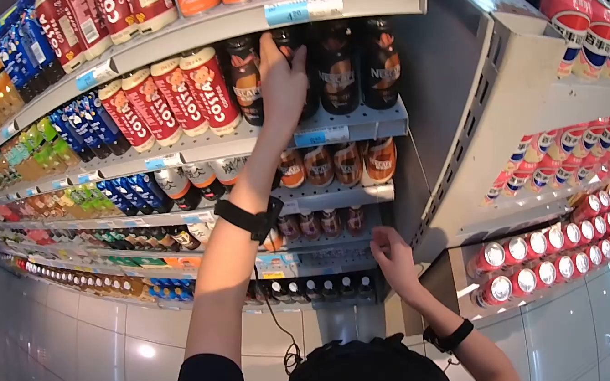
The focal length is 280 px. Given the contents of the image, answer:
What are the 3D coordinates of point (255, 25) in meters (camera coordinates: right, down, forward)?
(-0.057, -0.176, 0.261)

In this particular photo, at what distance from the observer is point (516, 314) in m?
1.176

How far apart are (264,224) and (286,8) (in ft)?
0.806

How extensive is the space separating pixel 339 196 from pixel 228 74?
13.43 inches

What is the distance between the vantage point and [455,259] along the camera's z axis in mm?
634

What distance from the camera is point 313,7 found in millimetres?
240

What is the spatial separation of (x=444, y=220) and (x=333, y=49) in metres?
0.335

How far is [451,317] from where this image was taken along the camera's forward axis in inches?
14.38

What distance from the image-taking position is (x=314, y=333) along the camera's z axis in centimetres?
138.0

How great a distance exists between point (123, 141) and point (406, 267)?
0.559m

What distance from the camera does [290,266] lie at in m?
1.054

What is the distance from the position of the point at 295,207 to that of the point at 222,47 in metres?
0.361

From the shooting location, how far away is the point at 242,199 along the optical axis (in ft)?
1.037

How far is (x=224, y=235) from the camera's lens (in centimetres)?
30.5

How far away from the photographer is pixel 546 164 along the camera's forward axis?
1.244 ft

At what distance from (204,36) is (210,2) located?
0.141 feet

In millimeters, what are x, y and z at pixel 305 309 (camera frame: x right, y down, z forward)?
(-4, 642, 1413)

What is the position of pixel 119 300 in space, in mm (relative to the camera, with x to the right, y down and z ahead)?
(-1215, 726, 1431)
